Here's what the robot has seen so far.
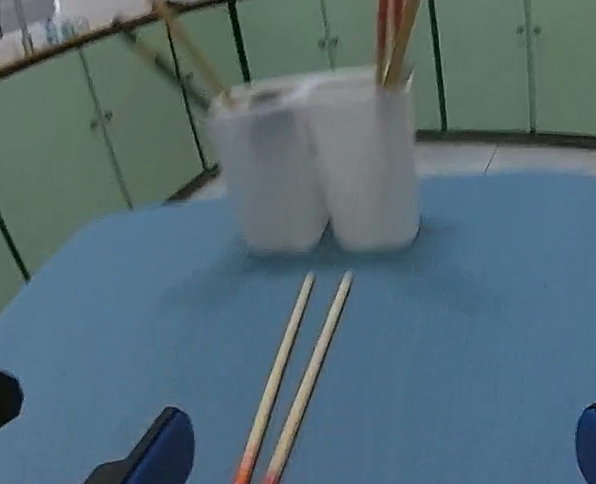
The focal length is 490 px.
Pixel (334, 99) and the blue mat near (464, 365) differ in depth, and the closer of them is the blue mat near (464, 365).
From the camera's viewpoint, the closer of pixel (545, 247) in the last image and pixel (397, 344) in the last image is pixel (397, 344) in the last image.
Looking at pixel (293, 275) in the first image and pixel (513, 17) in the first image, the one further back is pixel (513, 17) in the first image.
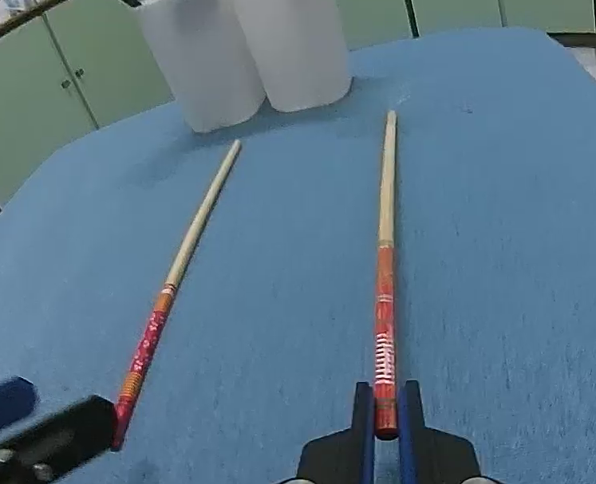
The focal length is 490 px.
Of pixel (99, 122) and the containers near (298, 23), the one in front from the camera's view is the containers near (298, 23).
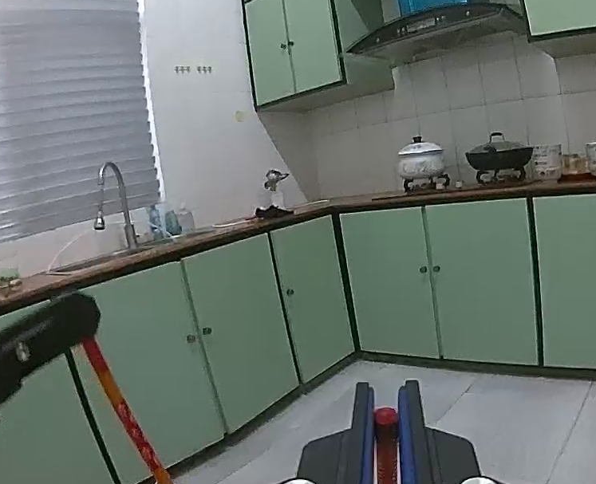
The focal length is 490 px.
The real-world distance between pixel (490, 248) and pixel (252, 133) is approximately 1.469 m.
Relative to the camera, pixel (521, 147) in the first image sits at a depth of 1.757 m.
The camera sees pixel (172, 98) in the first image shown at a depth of 1.894 m.
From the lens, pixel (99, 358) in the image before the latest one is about 0.218 m away.
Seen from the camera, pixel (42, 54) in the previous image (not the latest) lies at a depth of 1.426 m.
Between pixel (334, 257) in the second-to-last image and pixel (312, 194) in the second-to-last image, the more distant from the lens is pixel (312, 194) in the second-to-last image.
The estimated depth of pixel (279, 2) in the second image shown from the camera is 0.314 m.
